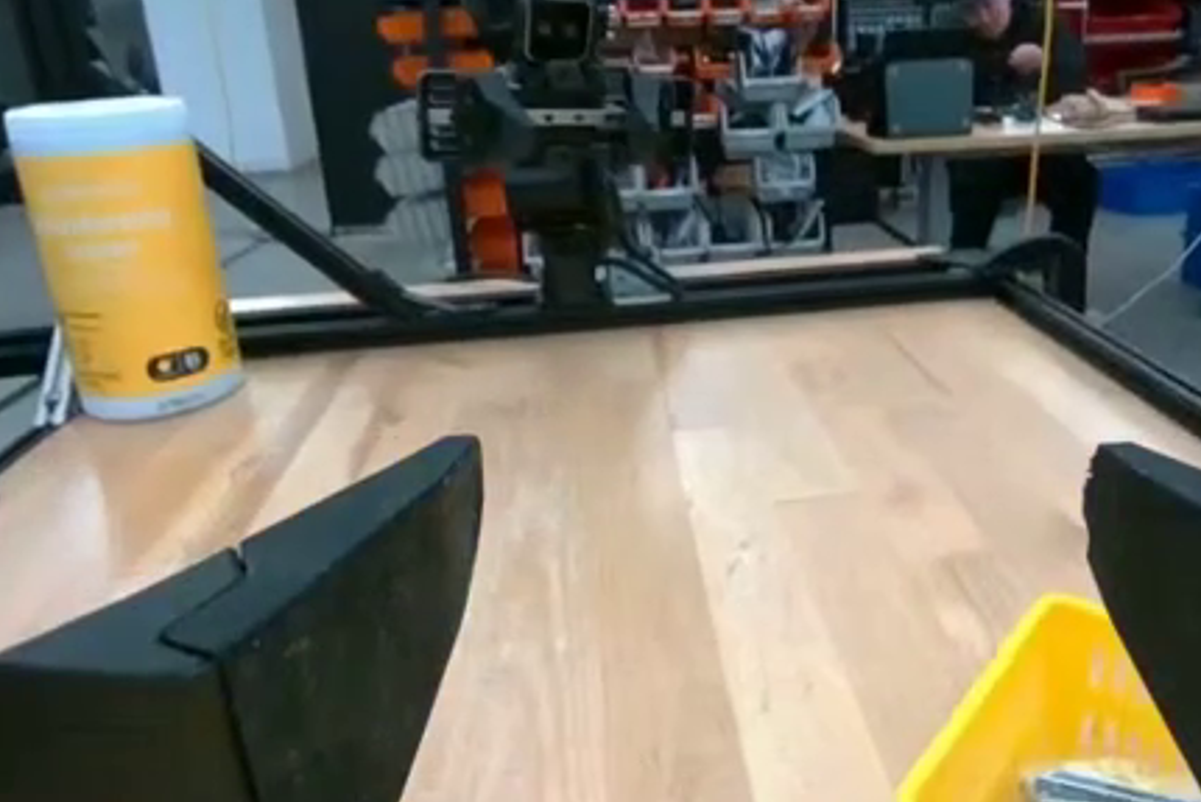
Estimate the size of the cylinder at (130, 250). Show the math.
Actual span ≈ 21.2 cm
Edges: (90, 100), (173, 411)
Span in pixels = sqrt((173 - 90)^2 + (411 - 100)^2) = 322 px
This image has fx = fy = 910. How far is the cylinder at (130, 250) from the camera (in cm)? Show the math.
Distance = focal length * actual span / span in pixels = 910 * 21.2 / 322 = 59.9 cm
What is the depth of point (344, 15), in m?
4.066
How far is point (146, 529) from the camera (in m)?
0.484
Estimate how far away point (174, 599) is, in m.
0.065
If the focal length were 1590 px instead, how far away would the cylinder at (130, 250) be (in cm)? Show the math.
Distance = focal length * actual span / span in pixels = 1590 * 21.2 / 322 = 104.7 cm
